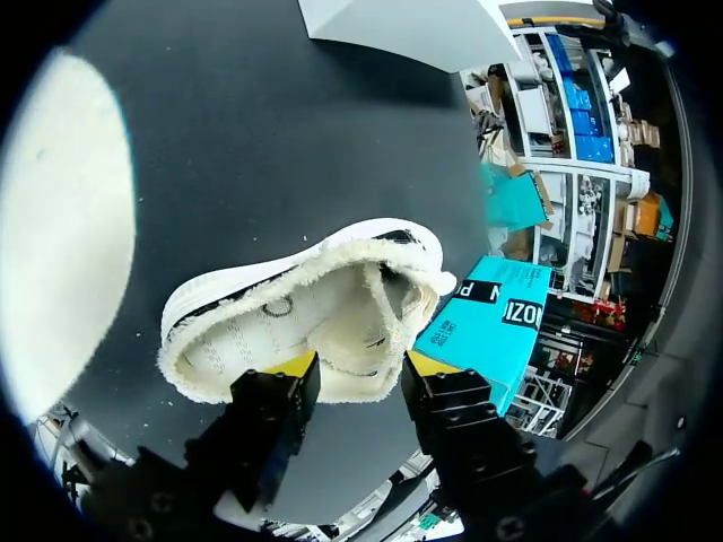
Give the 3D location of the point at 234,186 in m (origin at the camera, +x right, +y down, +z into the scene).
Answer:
(-0.090, -0.058, 0.143)

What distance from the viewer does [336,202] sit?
20.4cm

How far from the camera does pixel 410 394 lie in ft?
0.312

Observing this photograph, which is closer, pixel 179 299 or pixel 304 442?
pixel 179 299

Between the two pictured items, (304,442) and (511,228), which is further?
(511,228)

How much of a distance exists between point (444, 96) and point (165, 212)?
39.8 cm

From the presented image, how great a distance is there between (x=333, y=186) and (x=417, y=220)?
12.9 cm

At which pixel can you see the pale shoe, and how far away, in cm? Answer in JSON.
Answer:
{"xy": [294, 322], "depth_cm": 17.8}

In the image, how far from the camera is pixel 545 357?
3086 mm

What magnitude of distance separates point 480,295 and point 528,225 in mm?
1470

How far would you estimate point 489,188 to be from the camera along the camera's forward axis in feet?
3.845

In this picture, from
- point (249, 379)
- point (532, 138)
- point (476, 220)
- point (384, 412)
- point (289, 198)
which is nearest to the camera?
point (249, 379)

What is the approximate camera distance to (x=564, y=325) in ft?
5.504

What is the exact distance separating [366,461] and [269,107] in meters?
0.517

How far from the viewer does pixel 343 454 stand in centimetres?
28.0

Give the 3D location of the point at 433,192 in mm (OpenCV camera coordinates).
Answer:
(96, -104, 303)

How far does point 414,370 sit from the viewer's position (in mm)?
95

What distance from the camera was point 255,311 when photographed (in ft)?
0.511
